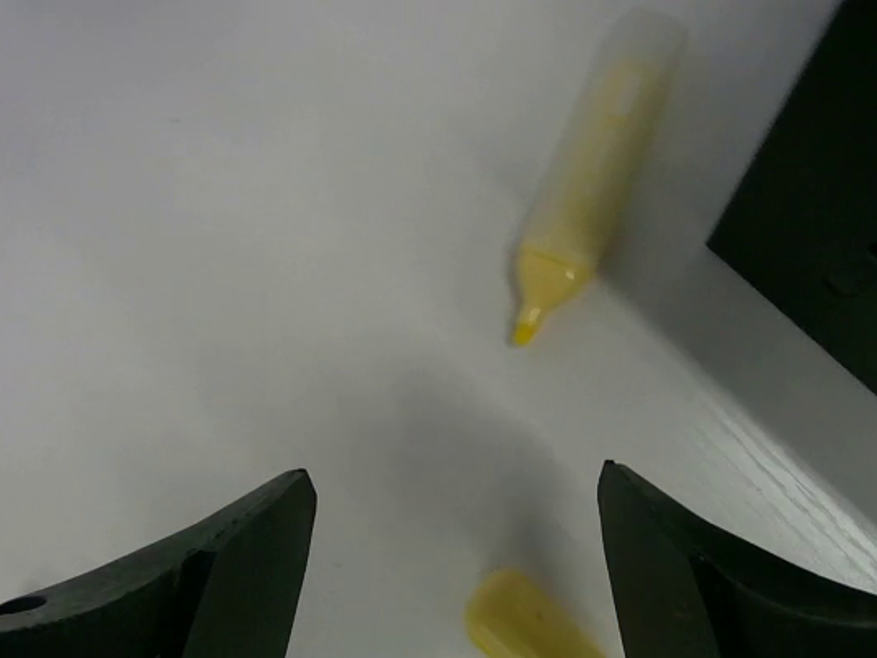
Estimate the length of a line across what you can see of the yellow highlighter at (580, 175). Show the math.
Physical size ≈ 2.5 cm
Edge pixels: (552, 164), (626, 195)
Size in the image = √((626 - 552)² + (195 - 164)²) = 80 px
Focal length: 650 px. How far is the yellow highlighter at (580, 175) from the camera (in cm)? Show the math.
Distance from the camera = focal length × physical size / size in the image = 650 × 2.5 / 80 = 20.3 cm
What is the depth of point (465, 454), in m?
0.195
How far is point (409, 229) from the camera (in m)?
0.204
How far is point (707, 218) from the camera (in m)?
0.189
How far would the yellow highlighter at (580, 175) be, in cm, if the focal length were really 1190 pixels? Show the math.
Distance from the camera = focal length × physical size / size in the image = 1190 × 2.5 / 80 = 37.2 cm
